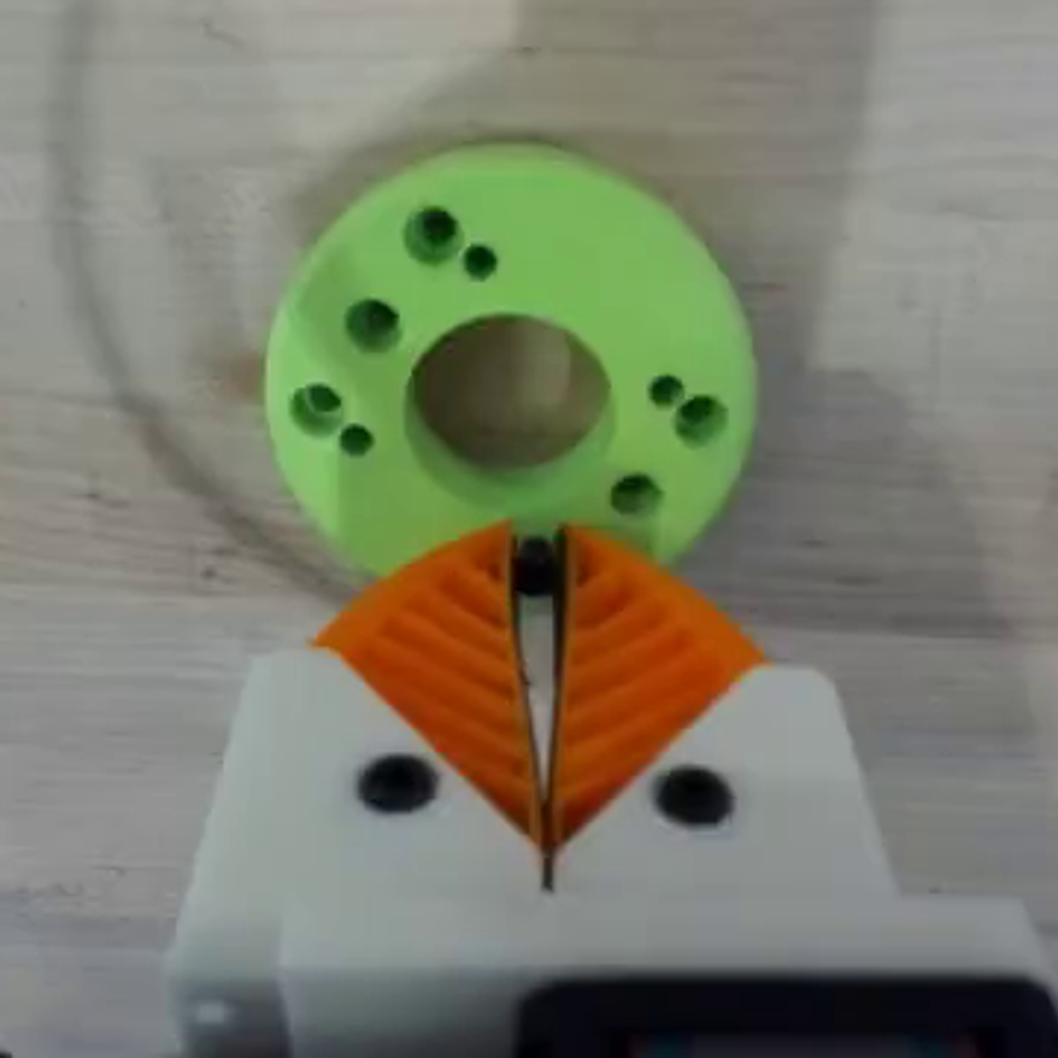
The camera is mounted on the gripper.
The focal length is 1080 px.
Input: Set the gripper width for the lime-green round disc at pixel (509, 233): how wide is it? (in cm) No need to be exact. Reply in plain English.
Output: Measured across, the lime-green round disc at pixel (509, 233) comes to 9 cm.
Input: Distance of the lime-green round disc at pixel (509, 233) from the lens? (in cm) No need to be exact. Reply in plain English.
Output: Looking through the camera, the lime-green round disc at pixel (509, 233) is about 20 cm away.
